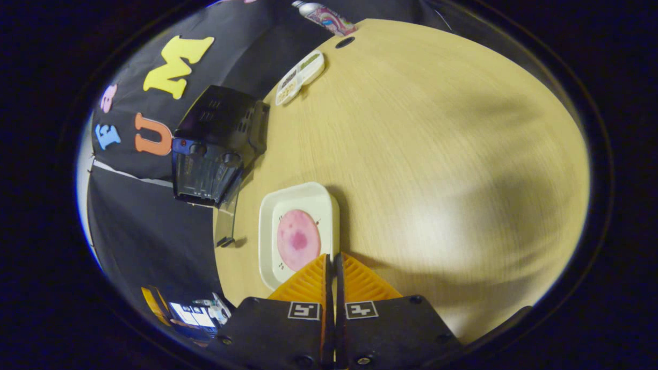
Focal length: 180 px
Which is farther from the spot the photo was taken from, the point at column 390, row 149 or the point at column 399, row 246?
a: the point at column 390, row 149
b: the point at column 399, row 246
a

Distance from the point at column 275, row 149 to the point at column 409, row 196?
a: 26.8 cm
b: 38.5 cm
a

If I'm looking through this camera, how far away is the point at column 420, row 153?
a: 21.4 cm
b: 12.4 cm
b

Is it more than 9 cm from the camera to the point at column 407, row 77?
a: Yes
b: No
a

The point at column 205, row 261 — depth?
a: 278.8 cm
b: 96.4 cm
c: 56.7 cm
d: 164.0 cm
b

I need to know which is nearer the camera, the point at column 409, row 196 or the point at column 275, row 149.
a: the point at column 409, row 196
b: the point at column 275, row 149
a

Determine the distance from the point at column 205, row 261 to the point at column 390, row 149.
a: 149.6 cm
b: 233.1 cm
a

